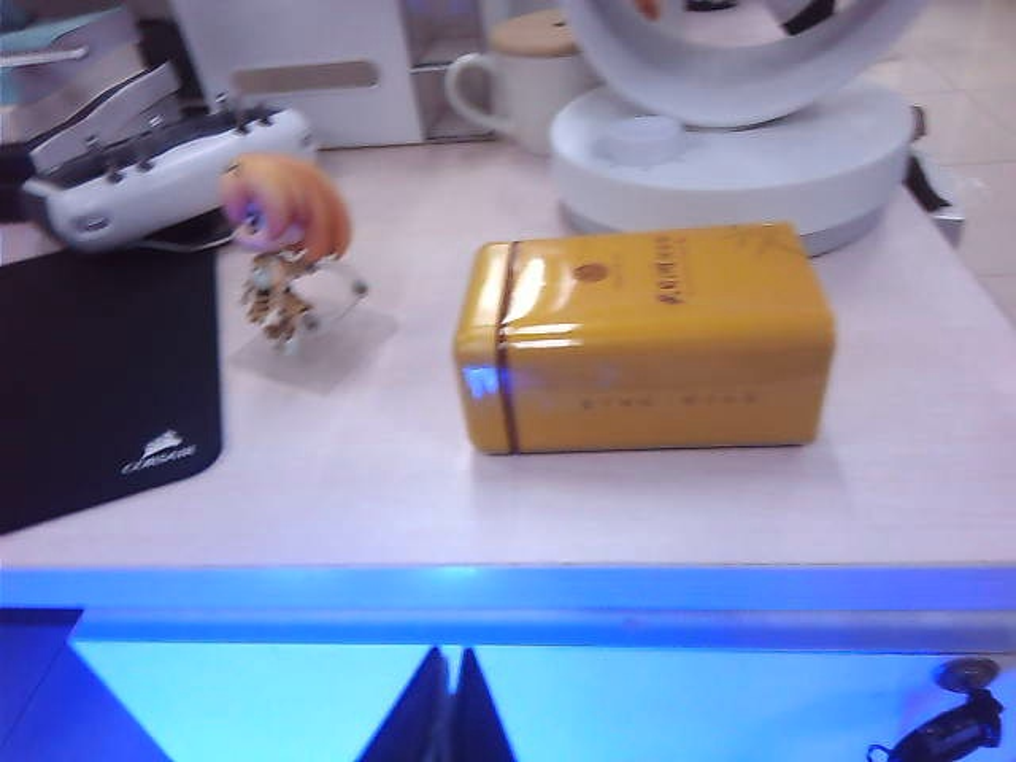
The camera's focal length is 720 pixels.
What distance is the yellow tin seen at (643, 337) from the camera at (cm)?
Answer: 25.2 cm.
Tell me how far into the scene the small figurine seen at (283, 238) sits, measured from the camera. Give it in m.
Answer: 0.320 m.
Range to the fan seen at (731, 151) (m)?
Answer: 0.386 m.
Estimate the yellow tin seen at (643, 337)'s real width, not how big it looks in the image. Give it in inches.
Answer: 3.5 in.
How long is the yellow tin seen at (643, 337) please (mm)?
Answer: 132 mm.
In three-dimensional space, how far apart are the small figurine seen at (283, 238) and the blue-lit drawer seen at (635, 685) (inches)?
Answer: 9.6 in.
